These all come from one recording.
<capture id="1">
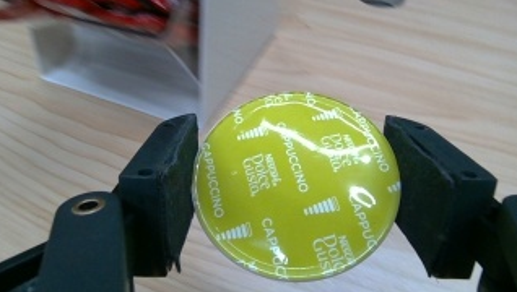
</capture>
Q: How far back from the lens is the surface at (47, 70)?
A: 258 millimetres
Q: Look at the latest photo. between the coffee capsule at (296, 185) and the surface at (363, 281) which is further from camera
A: the surface at (363, 281)
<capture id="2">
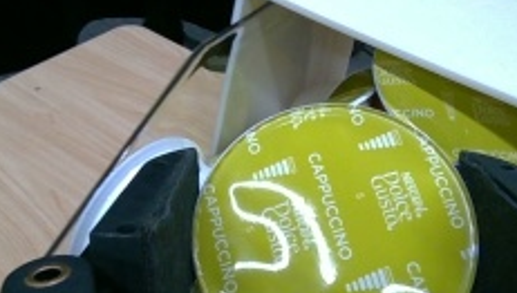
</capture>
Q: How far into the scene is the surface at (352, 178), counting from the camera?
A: 84 millimetres
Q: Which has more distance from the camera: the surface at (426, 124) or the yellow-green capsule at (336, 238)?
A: the surface at (426, 124)
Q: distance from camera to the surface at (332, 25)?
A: 131 millimetres
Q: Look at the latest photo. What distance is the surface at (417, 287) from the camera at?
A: 75 millimetres
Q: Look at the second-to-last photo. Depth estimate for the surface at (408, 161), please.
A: 87 millimetres
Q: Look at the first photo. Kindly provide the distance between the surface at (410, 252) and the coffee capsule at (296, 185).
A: 123 millimetres
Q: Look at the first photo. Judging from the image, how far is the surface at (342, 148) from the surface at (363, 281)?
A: 107 millimetres
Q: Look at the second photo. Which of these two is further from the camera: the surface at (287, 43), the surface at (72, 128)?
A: the surface at (72, 128)
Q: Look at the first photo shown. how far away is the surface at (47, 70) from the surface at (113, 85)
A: 53 millimetres
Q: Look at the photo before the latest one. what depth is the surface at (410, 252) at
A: 176 millimetres
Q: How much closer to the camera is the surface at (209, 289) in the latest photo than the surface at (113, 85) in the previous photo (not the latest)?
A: 171 millimetres
